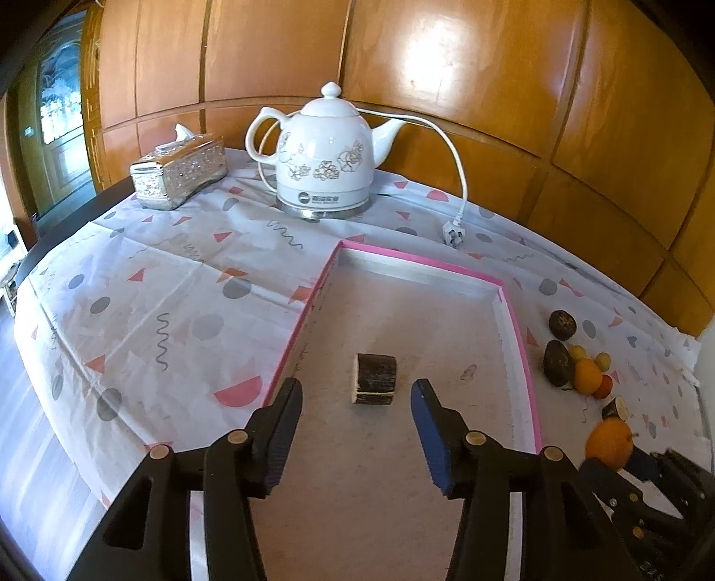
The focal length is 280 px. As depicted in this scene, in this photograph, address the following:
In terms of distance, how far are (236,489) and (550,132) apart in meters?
0.55

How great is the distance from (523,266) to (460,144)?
23.2cm

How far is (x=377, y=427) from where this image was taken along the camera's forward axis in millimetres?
176

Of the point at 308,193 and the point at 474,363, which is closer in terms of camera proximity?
the point at 474,363

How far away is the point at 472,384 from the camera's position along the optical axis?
20.9 cm

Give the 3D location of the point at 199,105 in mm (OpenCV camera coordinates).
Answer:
(-392, -517, 459)

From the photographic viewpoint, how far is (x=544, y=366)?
0.735 ft

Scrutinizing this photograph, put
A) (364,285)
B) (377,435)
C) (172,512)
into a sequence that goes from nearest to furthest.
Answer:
(172,512), (377,435), (364,285)

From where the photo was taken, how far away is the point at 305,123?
0.30 m

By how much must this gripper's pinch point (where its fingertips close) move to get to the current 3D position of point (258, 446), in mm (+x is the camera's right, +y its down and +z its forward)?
(-27, 4, -62)

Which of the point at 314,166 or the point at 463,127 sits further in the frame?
the point at 463,127

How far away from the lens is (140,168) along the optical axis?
0.32m

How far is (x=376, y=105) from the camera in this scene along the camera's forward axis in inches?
15.20

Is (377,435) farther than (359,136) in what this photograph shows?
No

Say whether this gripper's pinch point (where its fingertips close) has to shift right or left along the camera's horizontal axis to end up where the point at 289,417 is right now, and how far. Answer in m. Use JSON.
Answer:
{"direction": "left", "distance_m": 0.023}

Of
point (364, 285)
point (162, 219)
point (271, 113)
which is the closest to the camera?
point (364, 285)

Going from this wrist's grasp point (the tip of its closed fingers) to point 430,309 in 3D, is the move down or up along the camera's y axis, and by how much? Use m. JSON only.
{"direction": "up", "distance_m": 0.035}

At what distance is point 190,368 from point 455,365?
0.22m

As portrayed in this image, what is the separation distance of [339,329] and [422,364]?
7.6 centimetres

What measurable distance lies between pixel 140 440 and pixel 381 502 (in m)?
0.17

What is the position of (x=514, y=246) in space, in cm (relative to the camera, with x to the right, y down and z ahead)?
(26.8, -10.8, 39.8)

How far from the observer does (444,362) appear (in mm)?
222

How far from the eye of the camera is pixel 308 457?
0.15m

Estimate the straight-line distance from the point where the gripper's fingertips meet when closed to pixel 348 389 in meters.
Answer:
0.07

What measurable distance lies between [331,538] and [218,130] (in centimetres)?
76.4

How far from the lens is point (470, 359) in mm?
227

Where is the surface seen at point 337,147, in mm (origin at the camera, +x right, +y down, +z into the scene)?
(-23, -209, 306)
